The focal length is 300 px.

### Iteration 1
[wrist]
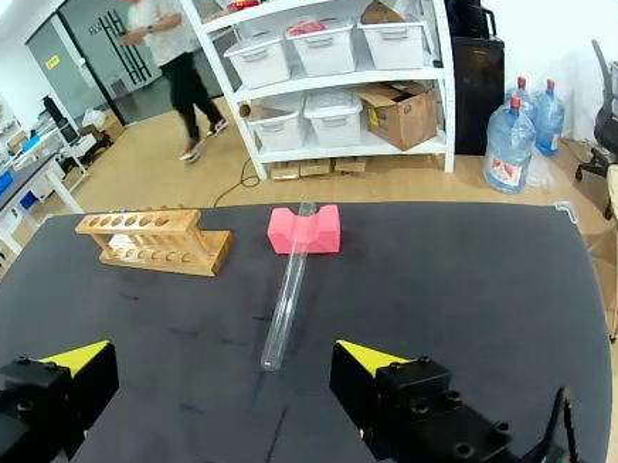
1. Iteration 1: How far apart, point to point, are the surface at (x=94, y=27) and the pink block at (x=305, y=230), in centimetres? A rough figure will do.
438 cm

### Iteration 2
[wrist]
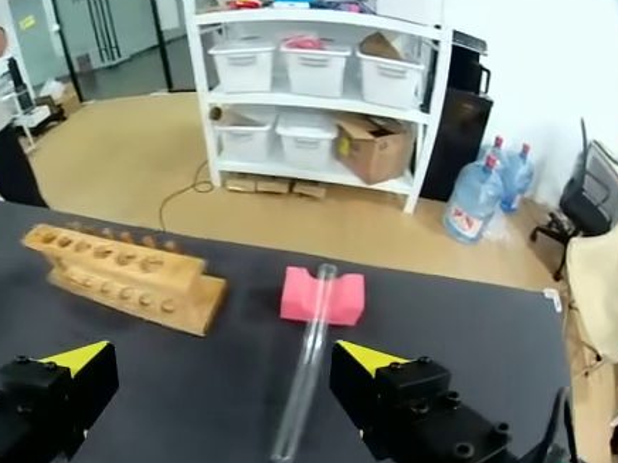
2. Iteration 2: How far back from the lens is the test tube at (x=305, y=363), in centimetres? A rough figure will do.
28 cm

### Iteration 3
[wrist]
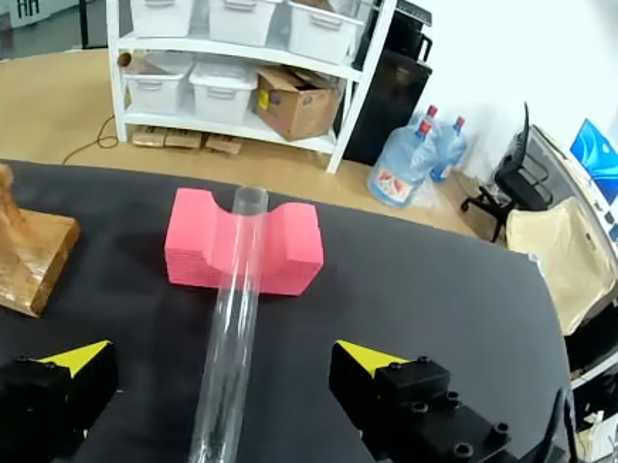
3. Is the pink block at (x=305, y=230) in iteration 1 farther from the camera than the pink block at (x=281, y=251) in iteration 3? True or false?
True
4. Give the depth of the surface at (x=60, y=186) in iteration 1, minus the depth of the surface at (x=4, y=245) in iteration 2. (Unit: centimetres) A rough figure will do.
104 cm
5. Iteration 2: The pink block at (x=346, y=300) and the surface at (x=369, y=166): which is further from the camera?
The surface at (x=369, y=166)
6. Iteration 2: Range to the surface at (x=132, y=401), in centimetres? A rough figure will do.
22 cm
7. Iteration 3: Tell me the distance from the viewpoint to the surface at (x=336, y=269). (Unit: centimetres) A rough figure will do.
21 cm
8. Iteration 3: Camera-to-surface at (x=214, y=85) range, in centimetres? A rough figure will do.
117 cm
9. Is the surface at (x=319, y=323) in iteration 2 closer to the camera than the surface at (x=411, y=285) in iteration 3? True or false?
False
